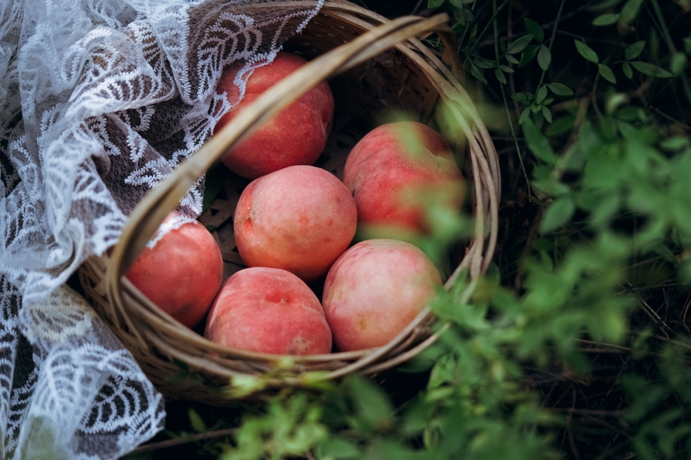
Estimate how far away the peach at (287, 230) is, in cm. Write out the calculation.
Opposite edges: (233, 223), (357, 223)
Actual span ≈ 6.6 cm
Span in pixels = 357 - 233 = 124 px
Focal length ≈ 1200 px
Distance = focal length · actual span / span in pixels = 1200 · 6.6 / 124 = 63.9 cm
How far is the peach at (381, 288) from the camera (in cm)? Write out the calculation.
Opposite edges: (324, 284), (441, 284)
Actual span ≈ 6.0 cm
Span in pixels = 441 - 324 = 117 px
Distance = focal length · actual span / span in pixels = 1200 · 6.0 / 117 = 61.5 cm
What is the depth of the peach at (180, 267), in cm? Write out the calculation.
Opposite edges: (211, 233), (153, 303)
Actual span ≈ 4.6 cm
Span in pixels = √((211 - 153)² + (303 - 233)²) = 91 px
Distance = focal length · actual span / span in pixels = 1200 · 4.6 / 91 = 60.7 cm
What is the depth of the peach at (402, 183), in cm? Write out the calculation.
Opposite edges: (343, 177), (463, 177)
Actual span ≈ 6.5 cm
Span in pixels = 463 - 343 = 120 px
Distance = focal length · actual span / span in pixels = 1200 · 6.5 / 120 = 65.0 cm
